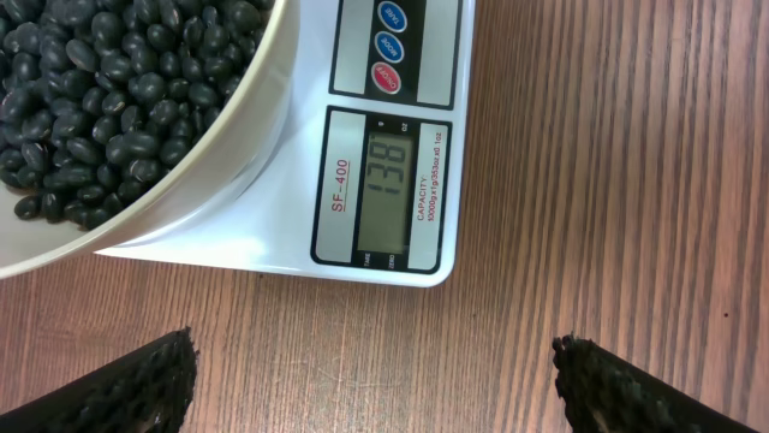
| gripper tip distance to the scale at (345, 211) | 82 mm |
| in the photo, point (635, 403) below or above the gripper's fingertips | Below |
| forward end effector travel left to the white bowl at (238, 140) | 27 mm |
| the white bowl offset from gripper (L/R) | Left 37 mm |
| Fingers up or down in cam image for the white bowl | Up |
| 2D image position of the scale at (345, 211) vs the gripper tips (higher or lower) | Higher |
